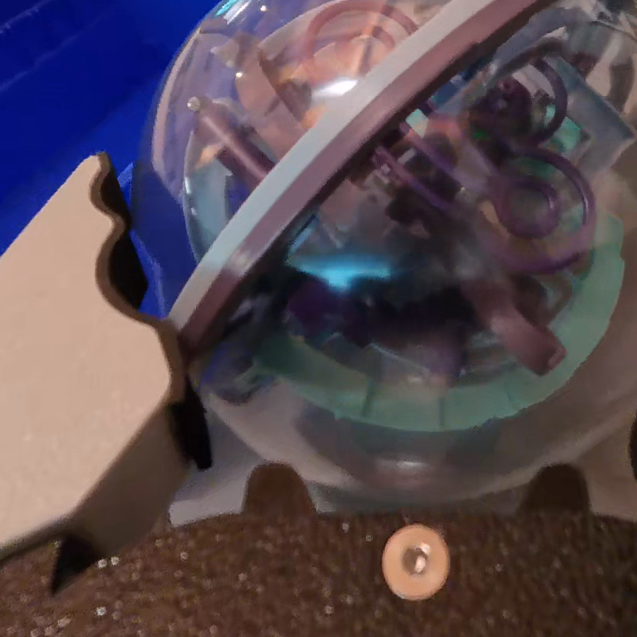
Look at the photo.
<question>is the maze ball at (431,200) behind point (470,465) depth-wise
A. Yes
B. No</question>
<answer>B.</answer>
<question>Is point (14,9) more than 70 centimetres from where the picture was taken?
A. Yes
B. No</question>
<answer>B.</answer>
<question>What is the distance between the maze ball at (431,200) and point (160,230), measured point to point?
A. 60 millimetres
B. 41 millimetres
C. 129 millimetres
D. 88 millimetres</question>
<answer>A.</answer>
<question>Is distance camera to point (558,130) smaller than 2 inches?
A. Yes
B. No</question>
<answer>B.</answer>
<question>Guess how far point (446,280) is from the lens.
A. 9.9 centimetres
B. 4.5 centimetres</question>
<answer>A.</answer>
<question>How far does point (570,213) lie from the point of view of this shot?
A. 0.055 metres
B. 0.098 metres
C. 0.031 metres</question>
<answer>B.</answer>
